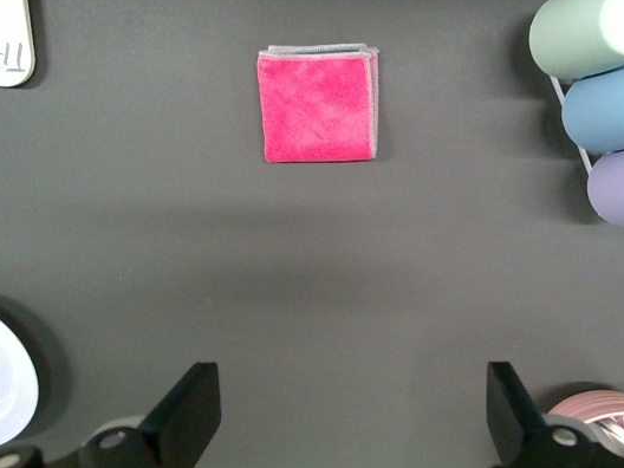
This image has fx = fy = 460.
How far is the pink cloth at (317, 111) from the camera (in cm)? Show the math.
True size ≈ 12.1 cm
Edges: (317, 46), (317, 161)
Size in pixels = 161 - 46 = 115 px
Distance from the camera = focal length × true size / size in pixels = 460 × 12.1 / 115 = 48.4 cm
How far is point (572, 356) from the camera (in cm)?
56.1
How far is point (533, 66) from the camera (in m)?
0.482
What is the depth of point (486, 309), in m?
0.551
